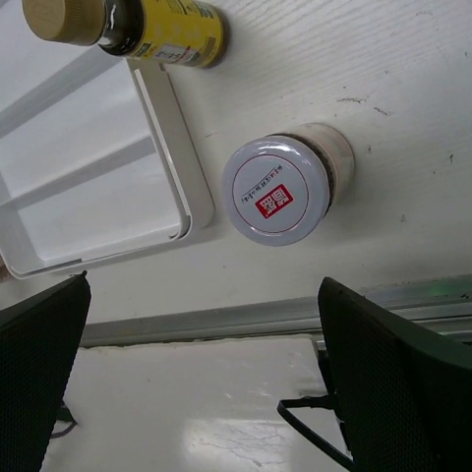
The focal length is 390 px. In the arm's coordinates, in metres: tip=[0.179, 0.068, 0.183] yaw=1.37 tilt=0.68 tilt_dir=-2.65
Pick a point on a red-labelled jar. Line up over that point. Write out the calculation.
Red-labelled jar: at (283, 187)
Spot straight below the gripper: (275, 224)
Error right in the image ≈ 0.004 m
Error up in the image ≈ 0.021 m
Image right, in the arm's axes = (cos(yaw), sin(yaw)) = (cos(1.37), sin(1.37)) = (0.199, 0.980)
Image up, in the arm's axes = (-sin(yaw), cos(yaw)) = (-0.980, 0.199)
Move = error right × image right + error up × image up = 0.004 × (0.199, 0.980) + 0.021 × (-0.980, 0.199) = (-0.020, 0.008) m
Goal = tip + move = (0.179, 0.068) + (-0.020, 0.008) = (0.159, 0.076) m
Distance to move = √((-0.020)² + 0.008²) = 0.022 m
Lined up to begin with (within 0.02 m)? 0.022 ≥ 0.02, so no
